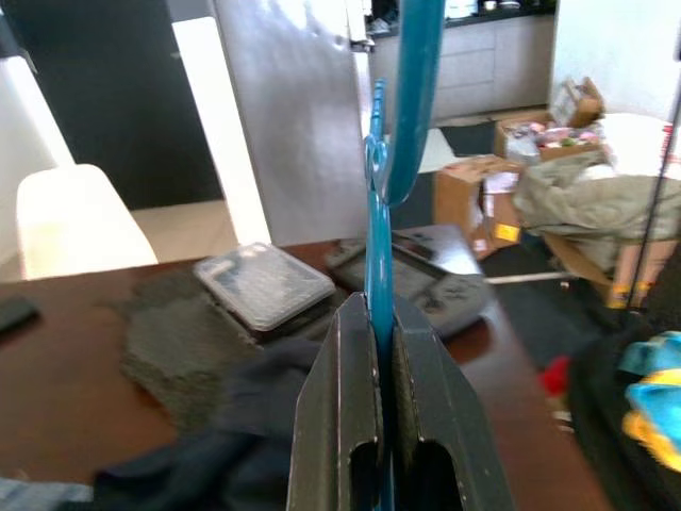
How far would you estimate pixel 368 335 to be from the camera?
85mm

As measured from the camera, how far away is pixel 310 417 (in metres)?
0.071

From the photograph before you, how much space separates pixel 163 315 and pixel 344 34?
1301 millimetres

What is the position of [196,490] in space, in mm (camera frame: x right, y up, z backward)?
(-75, -125, -226)

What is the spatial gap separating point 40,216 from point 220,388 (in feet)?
3.266

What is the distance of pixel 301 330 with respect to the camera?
0.401 metres

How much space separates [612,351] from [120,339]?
559 millimetres

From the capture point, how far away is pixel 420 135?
6.9 cm

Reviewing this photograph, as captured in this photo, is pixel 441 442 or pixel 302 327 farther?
pixel 302 327

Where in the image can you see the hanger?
(375, 319)

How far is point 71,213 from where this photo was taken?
1103mm

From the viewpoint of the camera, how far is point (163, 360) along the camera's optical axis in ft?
1.378

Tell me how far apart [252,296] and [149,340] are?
0.421 ft

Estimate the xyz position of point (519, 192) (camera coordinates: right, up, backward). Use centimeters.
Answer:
(65.5, 21.8, -156.3)

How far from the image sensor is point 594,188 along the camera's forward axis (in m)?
1.328

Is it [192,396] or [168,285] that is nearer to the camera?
[192,396]

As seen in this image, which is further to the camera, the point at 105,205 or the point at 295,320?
the point at 105,205

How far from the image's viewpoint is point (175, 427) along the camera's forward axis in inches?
14.16
